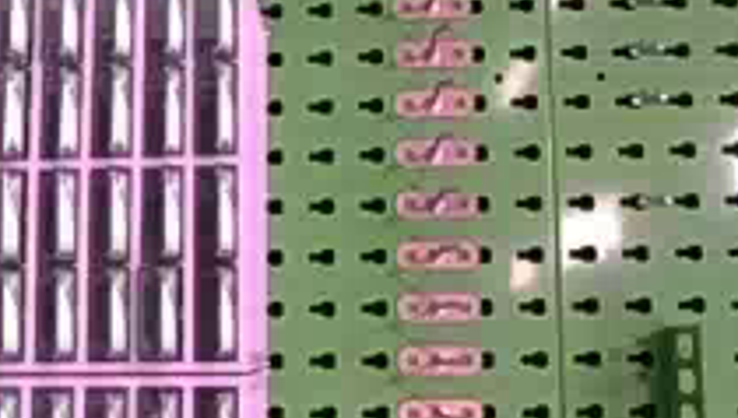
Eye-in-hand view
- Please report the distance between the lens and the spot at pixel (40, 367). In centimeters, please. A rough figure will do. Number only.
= 56
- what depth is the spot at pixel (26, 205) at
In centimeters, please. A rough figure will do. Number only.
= 58
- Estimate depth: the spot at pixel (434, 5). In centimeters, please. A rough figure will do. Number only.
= 79
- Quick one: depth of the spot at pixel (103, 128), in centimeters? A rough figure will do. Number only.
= 60
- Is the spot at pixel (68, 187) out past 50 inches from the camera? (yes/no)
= No
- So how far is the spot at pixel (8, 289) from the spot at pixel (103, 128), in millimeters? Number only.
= 149
